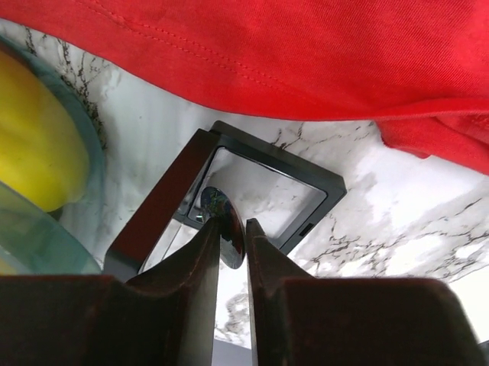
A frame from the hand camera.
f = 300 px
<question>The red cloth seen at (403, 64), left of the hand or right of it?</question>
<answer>right</answer>
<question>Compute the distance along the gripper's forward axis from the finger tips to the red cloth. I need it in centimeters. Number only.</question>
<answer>1.3</answer>
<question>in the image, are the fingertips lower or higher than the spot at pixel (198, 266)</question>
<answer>higher</answer>
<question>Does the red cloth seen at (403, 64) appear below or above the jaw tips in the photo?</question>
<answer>above</answer>
